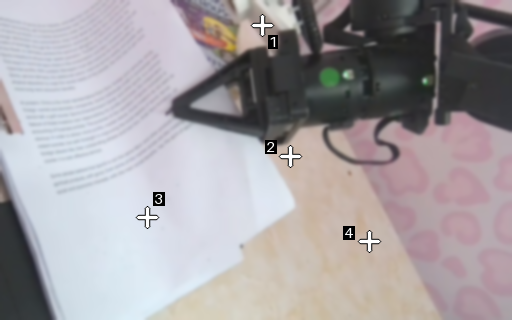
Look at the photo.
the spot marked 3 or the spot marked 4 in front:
The spot marked 3
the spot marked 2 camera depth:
60.4 cm
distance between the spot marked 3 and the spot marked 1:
18.4 cm
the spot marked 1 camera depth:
34.4 cm
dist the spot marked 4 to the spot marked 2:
18.2 cm
